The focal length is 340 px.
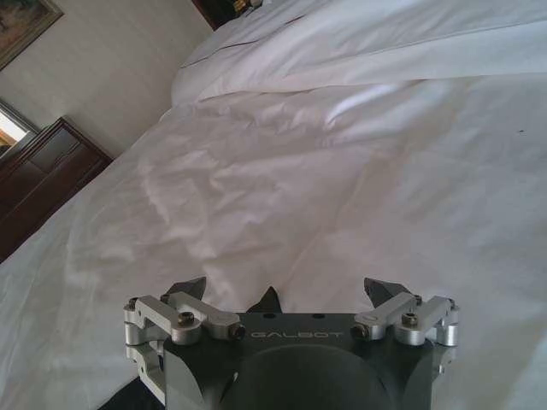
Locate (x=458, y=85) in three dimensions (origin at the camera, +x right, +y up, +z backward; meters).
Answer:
(0.209, 0.136, -0.369)

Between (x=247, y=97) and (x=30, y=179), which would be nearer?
(x=247, y=97)

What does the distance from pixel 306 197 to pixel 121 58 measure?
3.209m

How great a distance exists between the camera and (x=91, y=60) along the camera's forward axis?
288.8cm

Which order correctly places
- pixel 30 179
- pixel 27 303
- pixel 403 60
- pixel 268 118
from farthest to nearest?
pixel 30 179
pixel 27 303
pixel 268 118
pixel 403 60

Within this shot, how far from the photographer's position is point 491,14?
1.076ft

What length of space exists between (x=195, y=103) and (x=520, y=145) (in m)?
1.053

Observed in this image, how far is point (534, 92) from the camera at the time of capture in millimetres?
294

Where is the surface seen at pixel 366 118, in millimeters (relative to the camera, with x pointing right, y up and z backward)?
(128, 119, -444)

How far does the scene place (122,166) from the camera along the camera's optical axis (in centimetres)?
118.3

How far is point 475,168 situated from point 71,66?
3.377 m

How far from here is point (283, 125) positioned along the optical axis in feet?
1.998

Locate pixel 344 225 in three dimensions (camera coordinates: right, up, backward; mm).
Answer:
(74, -18, -332)

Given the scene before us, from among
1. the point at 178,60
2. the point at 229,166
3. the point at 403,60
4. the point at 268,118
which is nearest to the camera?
the point at 403,60

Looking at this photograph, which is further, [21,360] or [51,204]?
[51,204]

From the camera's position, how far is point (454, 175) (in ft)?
0.949

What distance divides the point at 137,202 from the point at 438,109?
0.647 metres

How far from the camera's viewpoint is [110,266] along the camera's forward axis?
62.8 cm

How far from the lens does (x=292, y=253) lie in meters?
0.368

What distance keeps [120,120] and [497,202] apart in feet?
11.065

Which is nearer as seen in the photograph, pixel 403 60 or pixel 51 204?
pixel 403 60

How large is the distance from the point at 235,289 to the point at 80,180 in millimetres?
2751

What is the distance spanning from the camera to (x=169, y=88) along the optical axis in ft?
10.590
